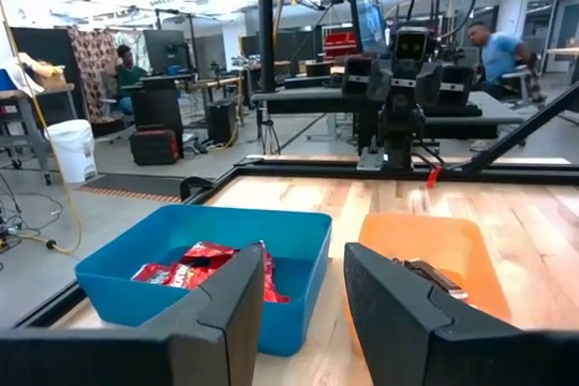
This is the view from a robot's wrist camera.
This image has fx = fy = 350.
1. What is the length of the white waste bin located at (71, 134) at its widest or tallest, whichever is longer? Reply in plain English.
Measured end to end, the white waste bin located at (71, 134) is approximately 0.68 m.
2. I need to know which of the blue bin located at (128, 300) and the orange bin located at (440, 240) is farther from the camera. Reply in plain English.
When the blue bin located at (128, 300) and the orange bin located at (440, 240) are compared by camera distance, the farther is the orange bin.
